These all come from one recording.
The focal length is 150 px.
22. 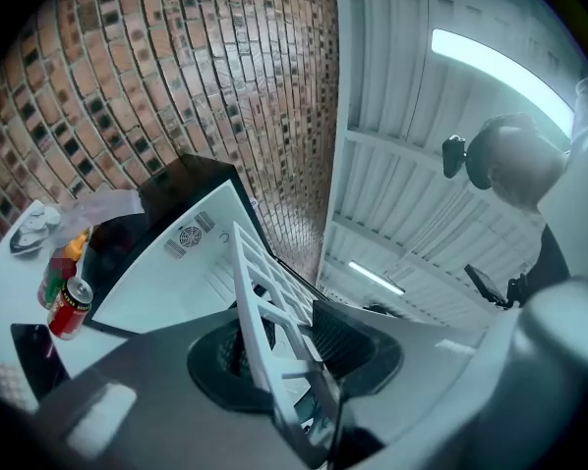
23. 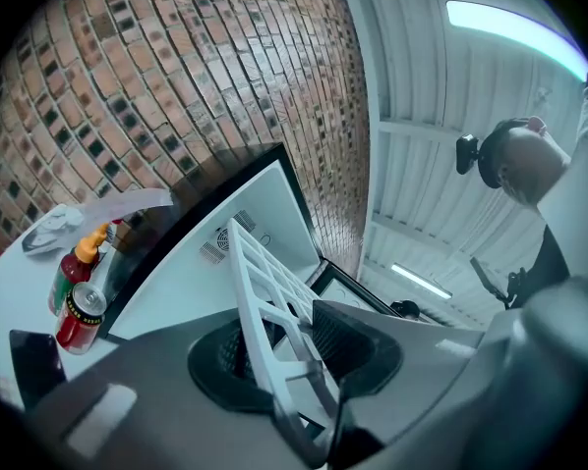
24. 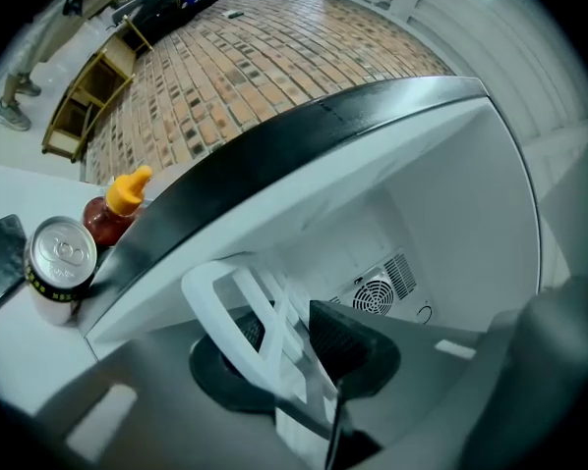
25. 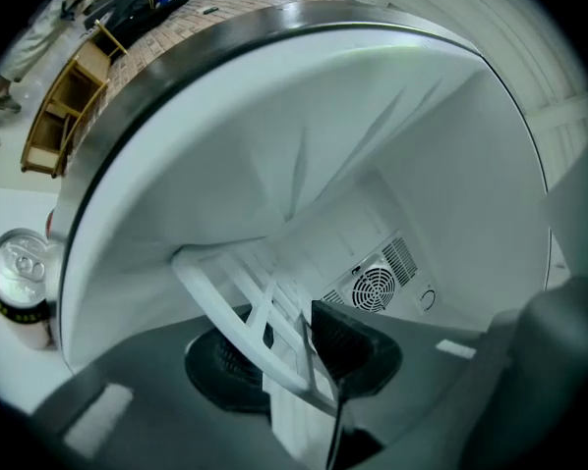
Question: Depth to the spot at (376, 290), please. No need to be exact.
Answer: 0.2 m

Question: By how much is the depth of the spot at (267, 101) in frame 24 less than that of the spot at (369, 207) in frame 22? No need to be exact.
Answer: 1.8 m

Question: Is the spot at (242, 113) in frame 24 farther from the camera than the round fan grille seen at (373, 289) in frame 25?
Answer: yes

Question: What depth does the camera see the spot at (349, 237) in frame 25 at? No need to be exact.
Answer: 0.2 m

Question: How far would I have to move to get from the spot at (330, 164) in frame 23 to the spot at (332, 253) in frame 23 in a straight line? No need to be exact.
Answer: 1.0 m

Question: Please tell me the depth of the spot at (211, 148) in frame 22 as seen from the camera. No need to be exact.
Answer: 0.5 m

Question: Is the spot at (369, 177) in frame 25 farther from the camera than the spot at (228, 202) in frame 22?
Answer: no

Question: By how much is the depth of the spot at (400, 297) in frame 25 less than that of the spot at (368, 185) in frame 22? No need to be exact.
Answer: 1.6 m

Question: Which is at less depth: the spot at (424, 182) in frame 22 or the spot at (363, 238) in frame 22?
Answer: the spot at (424, 182) in frame 22

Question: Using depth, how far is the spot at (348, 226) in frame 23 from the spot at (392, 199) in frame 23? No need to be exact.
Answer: 1.0 m

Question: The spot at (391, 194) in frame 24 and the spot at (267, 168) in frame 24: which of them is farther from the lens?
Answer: the spot at (391, 194) in frame 24

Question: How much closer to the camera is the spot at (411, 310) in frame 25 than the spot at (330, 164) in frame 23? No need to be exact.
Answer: 0.7 m

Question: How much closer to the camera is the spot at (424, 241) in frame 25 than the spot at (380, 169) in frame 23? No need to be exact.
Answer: 1.5 m

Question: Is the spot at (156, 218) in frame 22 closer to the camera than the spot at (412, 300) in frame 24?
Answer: yes

